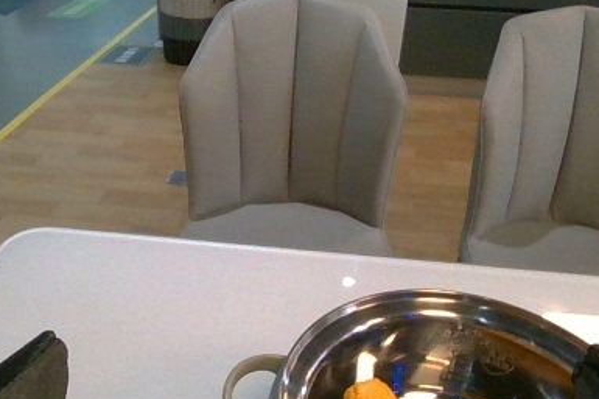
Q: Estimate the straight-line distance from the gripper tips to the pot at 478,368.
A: 40.4 cm.
